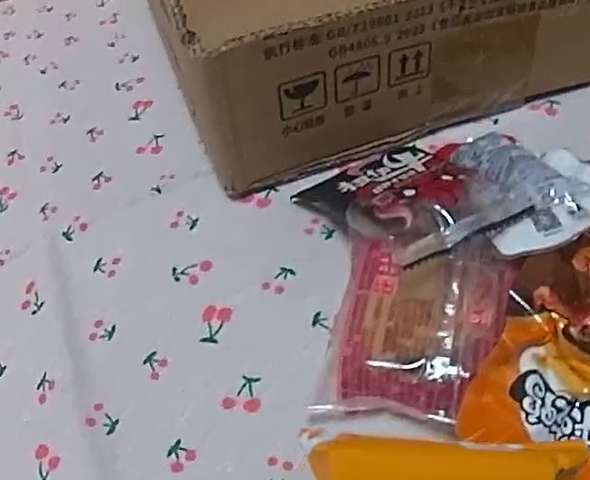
Operator: In terms of distance from the camera, does the spot at (x=285, y=461) exceed the spot at (x=341, y=222)? Answer in JSON.
Robot: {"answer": false}
Operator: How far does the spot at (x=341, y=222) sit from the spot at (x=66, y=204)? Report lengths in cm. Answer in JSON.
Robot: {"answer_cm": 13.5}
Operator: Between the spot at (x=111, y=127) and the spot at (x=462, y=314), which is at greater depth? Answer in JSON.
Robot: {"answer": "spot at (x=111, y=127)"}
Operator: Camera distance of the spot at (x=52, y=138)? Report lengths in cm. Answer in JSON.
Robot: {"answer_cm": 35.3}
Operator: i need the depth for the spot at (x=172, y=114)
Report lengths in cm. Answer in JSON.
Robot: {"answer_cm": 35.1}
